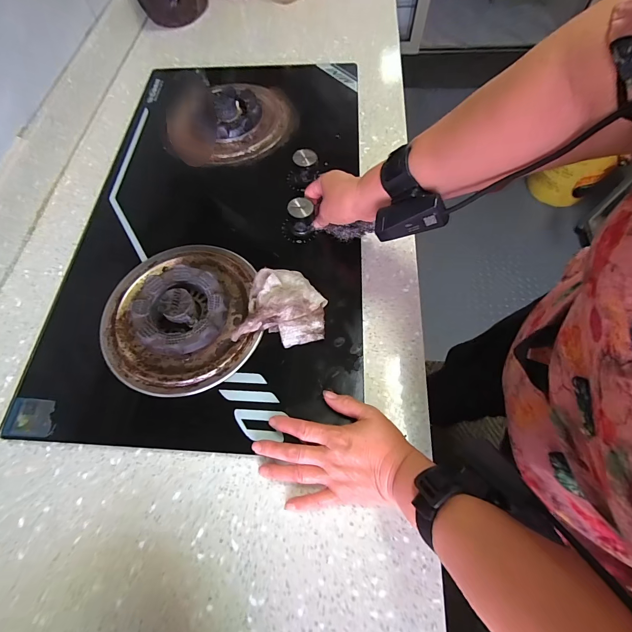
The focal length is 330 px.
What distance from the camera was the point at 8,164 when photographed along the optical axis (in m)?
0.50

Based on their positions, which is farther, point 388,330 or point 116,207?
point 116,207

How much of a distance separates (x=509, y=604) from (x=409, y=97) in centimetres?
242.0

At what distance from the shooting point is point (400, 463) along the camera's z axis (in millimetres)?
319

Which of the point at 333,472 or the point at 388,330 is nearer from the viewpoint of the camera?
the point at 333,472

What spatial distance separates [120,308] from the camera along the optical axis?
0.44 metres

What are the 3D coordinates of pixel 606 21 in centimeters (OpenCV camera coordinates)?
(17.6, -17.9, 21.4)

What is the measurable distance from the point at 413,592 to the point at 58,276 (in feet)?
2.02

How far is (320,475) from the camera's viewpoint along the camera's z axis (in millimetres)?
336

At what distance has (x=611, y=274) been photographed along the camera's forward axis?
197 mm

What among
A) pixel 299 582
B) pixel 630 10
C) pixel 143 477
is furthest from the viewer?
pixel 143 477

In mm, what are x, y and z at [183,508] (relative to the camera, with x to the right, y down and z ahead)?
(-145, 210, 347)

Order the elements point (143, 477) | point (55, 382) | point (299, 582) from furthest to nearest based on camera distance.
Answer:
point (55, 382) → point (143, 477) → point (299, 582)

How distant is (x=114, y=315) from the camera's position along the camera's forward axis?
43.8 cm

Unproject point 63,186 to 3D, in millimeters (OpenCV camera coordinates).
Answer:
(-454, -232, 576)

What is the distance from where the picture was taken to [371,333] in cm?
44.1

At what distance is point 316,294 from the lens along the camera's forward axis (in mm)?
434

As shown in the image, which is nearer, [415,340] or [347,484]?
[347,484]

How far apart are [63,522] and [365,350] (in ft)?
1.30

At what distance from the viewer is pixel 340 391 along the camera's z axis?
15.56 inches

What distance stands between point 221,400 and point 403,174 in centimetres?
32.5

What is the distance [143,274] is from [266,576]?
40.0 cm

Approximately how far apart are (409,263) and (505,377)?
0.643 feet
